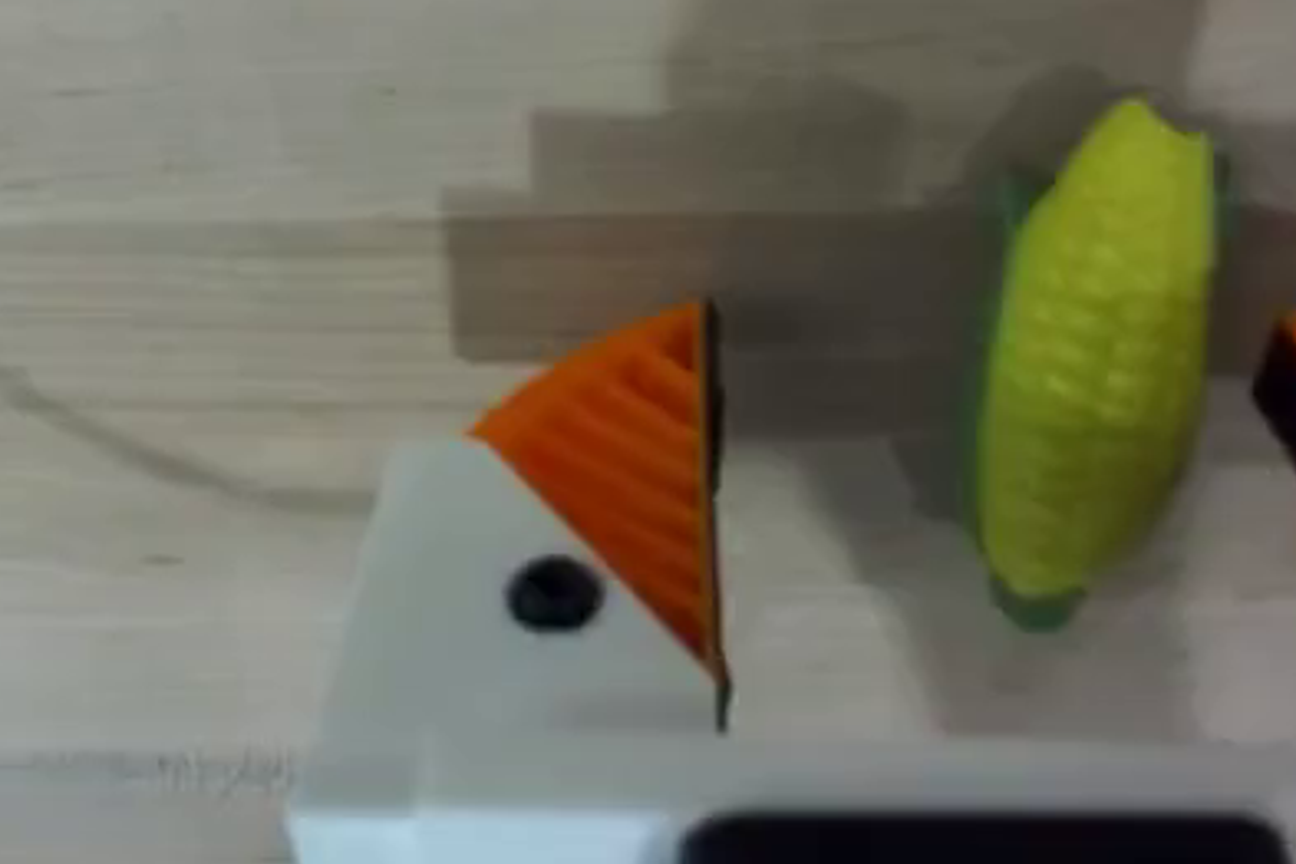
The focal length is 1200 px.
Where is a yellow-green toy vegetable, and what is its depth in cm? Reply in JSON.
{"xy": [1089, 390], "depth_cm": 18.2}
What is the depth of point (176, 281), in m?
0.207
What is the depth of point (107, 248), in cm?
20.3
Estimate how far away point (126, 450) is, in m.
0.227
